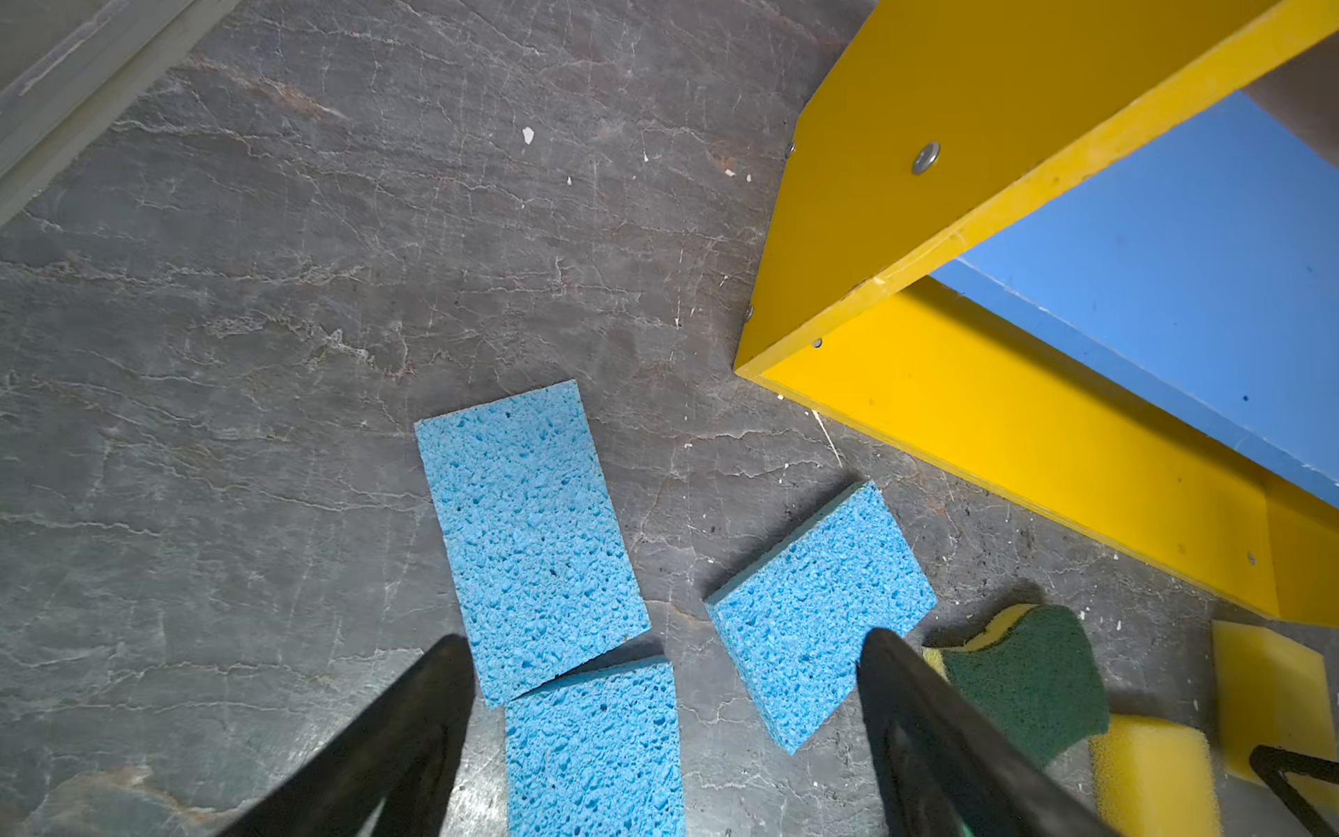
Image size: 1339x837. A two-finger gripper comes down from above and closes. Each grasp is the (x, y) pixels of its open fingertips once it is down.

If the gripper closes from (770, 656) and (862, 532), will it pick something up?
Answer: No

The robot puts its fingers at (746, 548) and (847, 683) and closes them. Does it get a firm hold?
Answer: Yes

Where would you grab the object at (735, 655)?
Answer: [[781, 522], [854, 664]]

